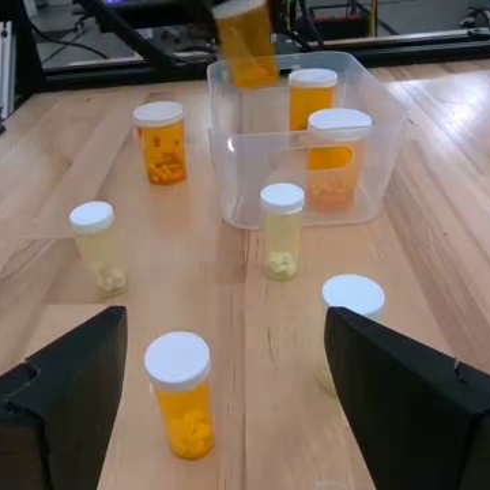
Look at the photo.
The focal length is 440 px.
**Question:** In this photo, with respect to the white cap at (176, 354), does the bottle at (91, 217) appear left or right?
**Answer:** left

**Question:** Assess: is the bottle narrow enough for a finger spread of 2 in? Write 1 for yes and 0 for no.
**Answer:** 1

**Question:** Moving the white cap at (176, 354) toward the bottle: up or down, as seen in the picture?
**Answer:** up

**Question:** From the camera's point of view, does the white cap at (176, 354) need to move closer or farther to get to the bottle?
**Answer:** farther

